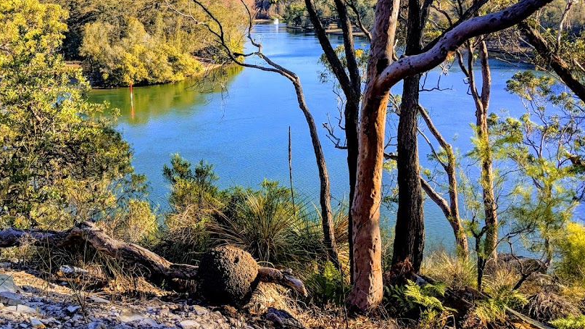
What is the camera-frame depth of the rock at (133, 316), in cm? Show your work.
Opposite edges: (119, 316), (147, 316)
True size across the view: about 13.3 cm
Size in pixels = 147 - 119 = 28 px
Focal length: about 490 px
Distance from the camera = focal length * true size / size in pixels = 490 * 13.3 / 28 = 232.8 cm
